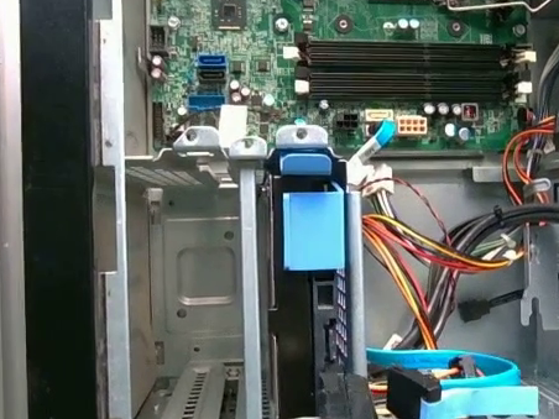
> I'd like the distance from the camera to the disk at (311, 326). No need to be exact. Use a full sentence.
Judging by eye, the disk at (311, 326) is 167 mm from the camera.
> How far away from the viewer does pixel (517, 255) sit? No need to be exact. Tell me briefly.
Pixel (517, 255) sits 265 mm from the camera.
> does pixel (346, 357) sit further than 200 mm away from the lens
Yes or no?
no
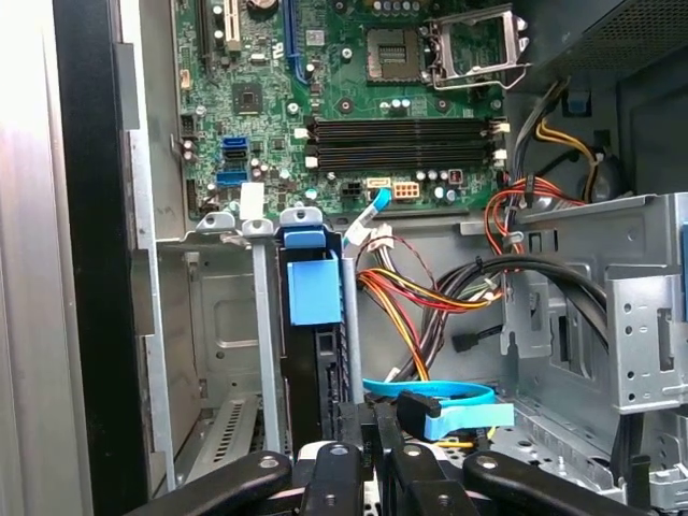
> I'd like the distance from the camera to the motherboard at (355, 108). No need to be exact. Use a full sentence.
Judging by eye, the motherboard at (355, 108) is 315 mm from the camera.
> How far away from the viewer does pixel (94, 196) sit? No need to be exact. Tell me briefly.
Pixel (94, 196) sits 148 mm from the camera.
> does pixel (51, 71) sit further than 600 mm away from the lens
Yes or no?
no
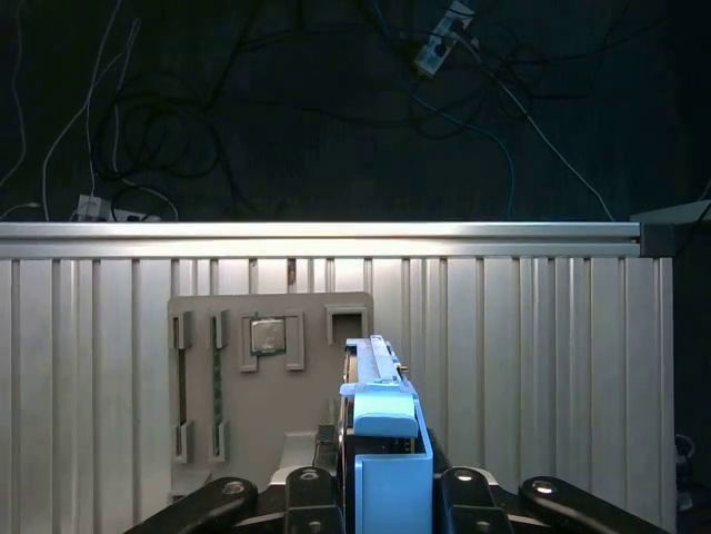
> I'd like the distance from the camera to the ribbed metal table at (556, 368). No need to be exact. Use a full sentence.
Judging by eye, the ribbed metal table at (556, 368) is 472 mm from the camera.
> How far away from the viewer does pixel (687, 42) sit? No need to be exact. Tell me briefly.
Pixel (687, 42) sits 1315 mm from the camera.
> does pixel (122, 268) sit further than 230 mm away from the lens
Yes or no?
yes
